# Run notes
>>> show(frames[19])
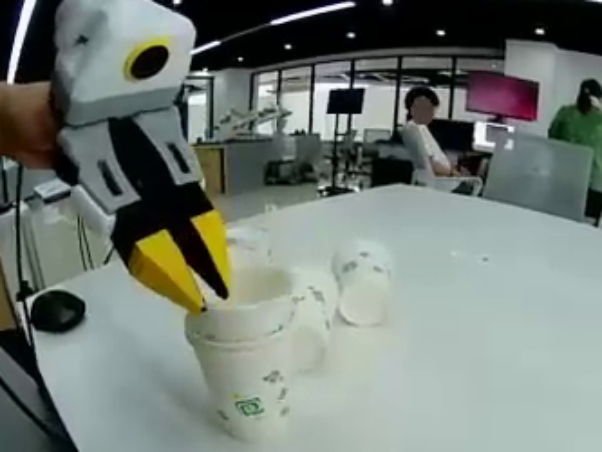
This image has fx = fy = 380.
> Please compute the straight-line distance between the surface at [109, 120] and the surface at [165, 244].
95 mm
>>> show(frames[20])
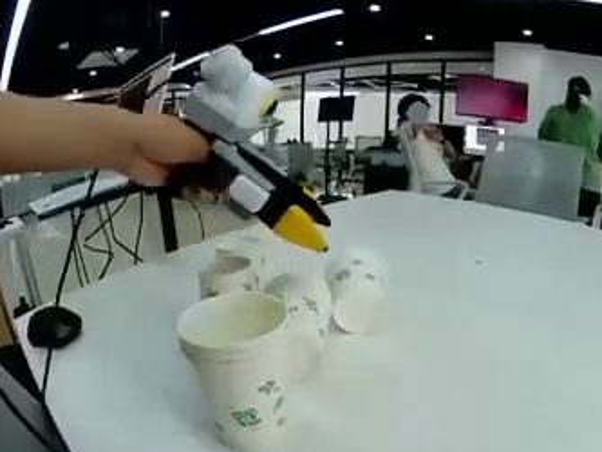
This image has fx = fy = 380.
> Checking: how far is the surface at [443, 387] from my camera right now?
242 mm
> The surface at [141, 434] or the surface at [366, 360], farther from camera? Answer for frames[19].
the surface at [366, 360]
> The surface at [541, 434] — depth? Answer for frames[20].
184 mm
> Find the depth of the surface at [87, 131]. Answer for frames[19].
201 mm
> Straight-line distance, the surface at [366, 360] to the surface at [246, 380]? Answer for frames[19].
156 mm
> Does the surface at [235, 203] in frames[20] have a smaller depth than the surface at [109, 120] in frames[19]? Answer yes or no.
no
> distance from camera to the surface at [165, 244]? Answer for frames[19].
194 mm
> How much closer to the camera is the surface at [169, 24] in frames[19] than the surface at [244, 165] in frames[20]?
137 mm
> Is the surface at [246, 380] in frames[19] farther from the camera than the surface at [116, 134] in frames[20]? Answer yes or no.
no
